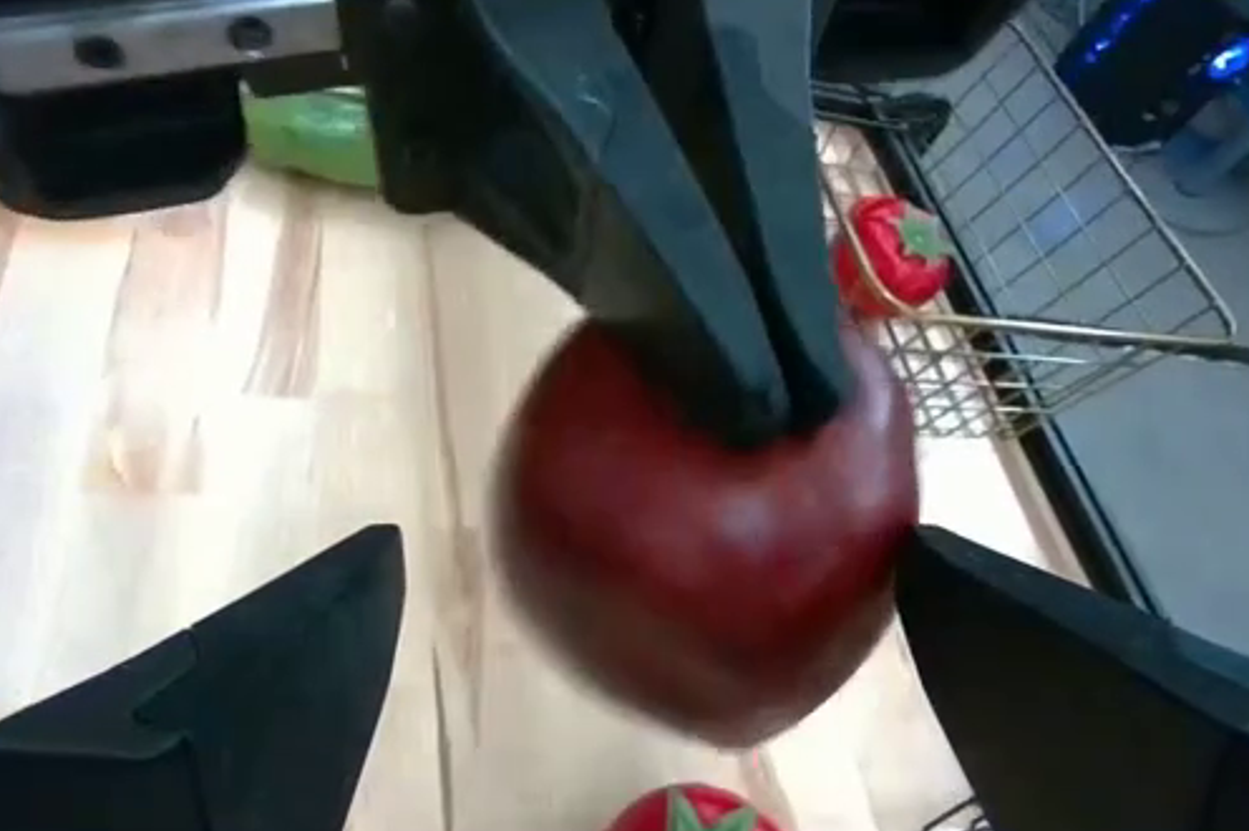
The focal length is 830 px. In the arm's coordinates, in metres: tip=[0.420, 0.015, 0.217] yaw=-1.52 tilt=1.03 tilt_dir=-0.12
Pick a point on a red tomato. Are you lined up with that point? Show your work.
Red tomato: at (895, 230)
Spot straight below the gripper: (673, 569)
Gap right in the picture ≈ 0.213 m
Gap up in the picture ≈ 0.323 m
Picture right, in the arm's axes = (cos(yaw), sin(yaw)) = (cos(-1.52), sin(-1.52)) = (0.051, -0.999)
Picture up, in the arm's axes = (-sin(yaw), cos(yaw)) = (0.999, 0.051)
Move = gap right × picture right + gap up × picture up = 0.213 × (0.051, -0.999) + 0.323 × (0.999, 0.051) = (0.334, -0.196) m
Goal = tip + move = (0.420, 0.015) + (0.334, -0.196) = (0.754, -0.181) m
Length of the move = √(0.334² + (-0.196)²) = 0.387 m
Lined up (within 0.02 m)? 0.387 ≥ 0.02, so no
